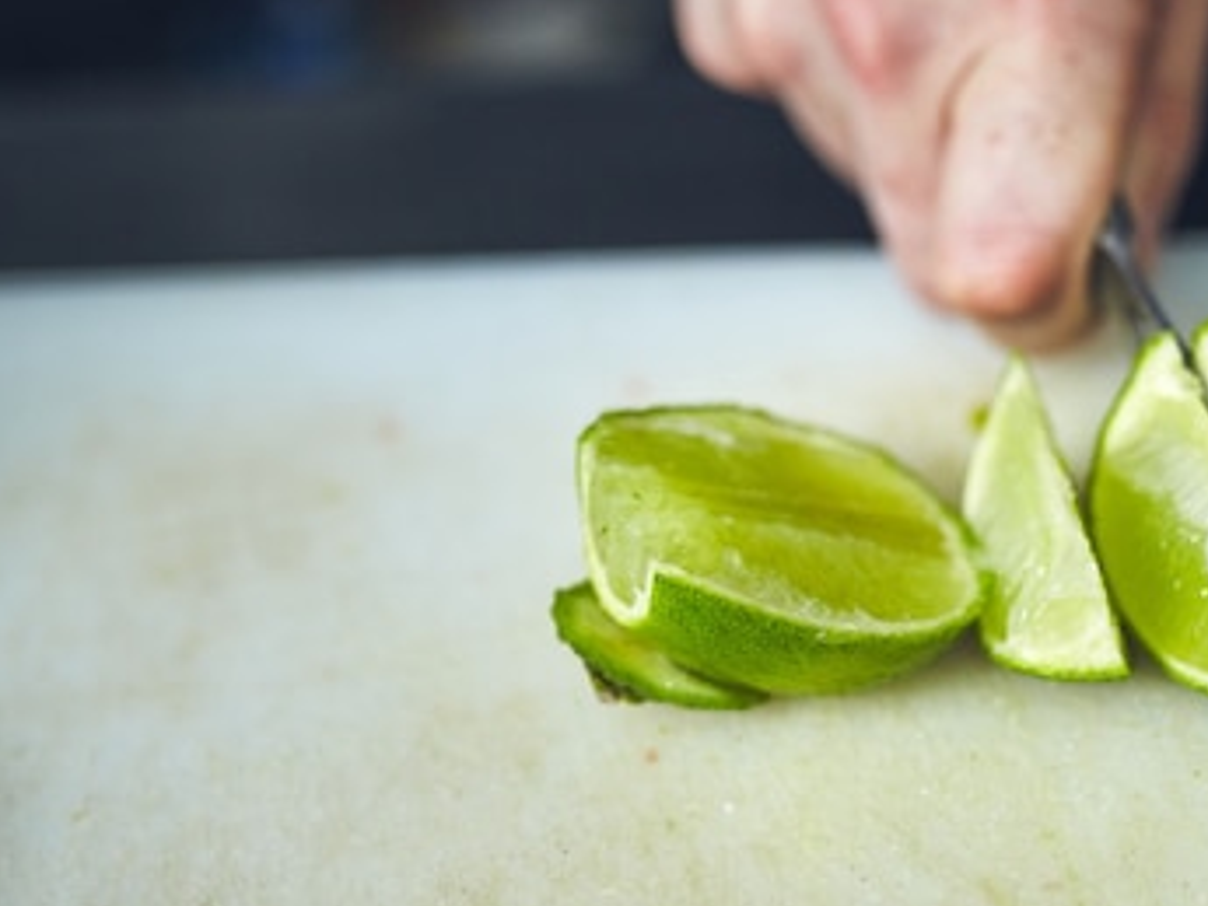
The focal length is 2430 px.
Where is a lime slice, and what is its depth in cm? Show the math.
Position in the image: (772, 547)
Edges: (579, 484), (975, 617)
Apparent size = sqrt((975 - 579)**2 + (617 - 484)**2) = 418 px
Actual size ~ 5.0 cm
Distance from the camera = focal length * actual size / apparent size = 2430 * 5.0 / 418 = 29.1 cm
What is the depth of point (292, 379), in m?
0.371
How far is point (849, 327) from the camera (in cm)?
36.7
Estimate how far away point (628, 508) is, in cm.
29.2
